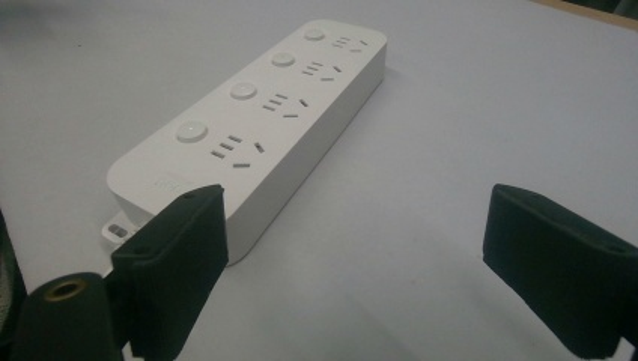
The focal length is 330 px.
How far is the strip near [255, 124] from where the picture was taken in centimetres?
16.9
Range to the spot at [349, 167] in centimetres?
19.3
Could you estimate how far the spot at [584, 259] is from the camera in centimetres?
6.5
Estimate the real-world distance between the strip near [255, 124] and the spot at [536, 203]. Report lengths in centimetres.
12.9
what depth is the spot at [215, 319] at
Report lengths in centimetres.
13.3
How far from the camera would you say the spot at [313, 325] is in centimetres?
13.2
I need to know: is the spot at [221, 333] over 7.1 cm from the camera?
Yes
